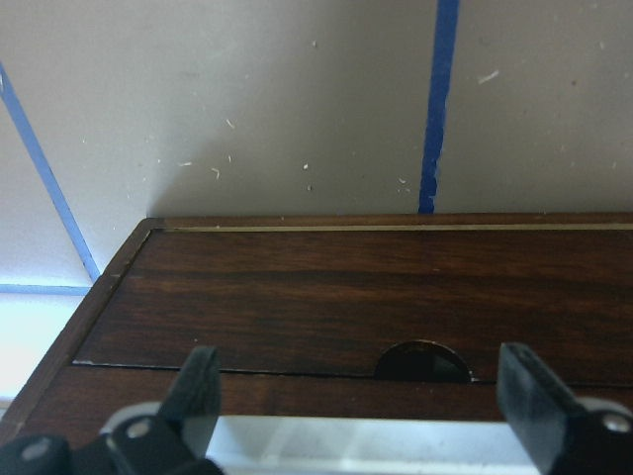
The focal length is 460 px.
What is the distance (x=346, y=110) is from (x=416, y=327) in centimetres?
11.8

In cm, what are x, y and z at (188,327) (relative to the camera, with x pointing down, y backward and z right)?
(4.5, -22.7, -6.7)

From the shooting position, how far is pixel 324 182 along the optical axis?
27.5cm

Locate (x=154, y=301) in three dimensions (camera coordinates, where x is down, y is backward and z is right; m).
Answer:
(0.034, -0.242, -0.089)

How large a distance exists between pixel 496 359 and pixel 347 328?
2.62 inches

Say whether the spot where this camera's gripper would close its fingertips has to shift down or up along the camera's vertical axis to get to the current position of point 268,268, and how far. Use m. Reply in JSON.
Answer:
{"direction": "up", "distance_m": 0.021}

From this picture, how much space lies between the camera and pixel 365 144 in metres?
0.26

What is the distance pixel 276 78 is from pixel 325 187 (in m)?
0.07

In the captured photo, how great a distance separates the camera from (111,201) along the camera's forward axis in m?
0.30

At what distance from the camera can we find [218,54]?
9.24 inches

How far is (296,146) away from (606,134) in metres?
0.16

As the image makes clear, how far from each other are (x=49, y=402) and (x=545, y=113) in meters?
0.27

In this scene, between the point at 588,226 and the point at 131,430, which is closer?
the point at 131,430

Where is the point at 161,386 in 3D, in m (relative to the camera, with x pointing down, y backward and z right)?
(0.065, -0.200, -0.070)

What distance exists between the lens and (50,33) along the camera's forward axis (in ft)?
0.78

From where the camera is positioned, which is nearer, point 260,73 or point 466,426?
point 466,426

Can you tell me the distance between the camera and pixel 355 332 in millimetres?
217

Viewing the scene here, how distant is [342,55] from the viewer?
0.23 meters

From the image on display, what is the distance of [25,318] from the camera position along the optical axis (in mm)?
393

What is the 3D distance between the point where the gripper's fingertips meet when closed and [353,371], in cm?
4.5

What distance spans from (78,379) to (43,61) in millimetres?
169

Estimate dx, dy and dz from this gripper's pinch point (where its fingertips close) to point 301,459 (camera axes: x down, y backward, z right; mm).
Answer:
(46, -16, -20)

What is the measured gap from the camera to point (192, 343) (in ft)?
0.72

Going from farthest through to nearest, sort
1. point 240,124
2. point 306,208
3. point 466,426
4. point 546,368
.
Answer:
point 306,208 > point 240,124 > point 466,426 > point 546,368

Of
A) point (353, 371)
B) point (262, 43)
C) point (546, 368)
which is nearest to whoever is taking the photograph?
point (546, 368)

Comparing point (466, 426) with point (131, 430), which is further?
point (466, 426)

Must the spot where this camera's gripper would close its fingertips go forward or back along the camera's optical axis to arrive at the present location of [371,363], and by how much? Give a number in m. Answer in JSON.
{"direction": "forward", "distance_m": 0.043}
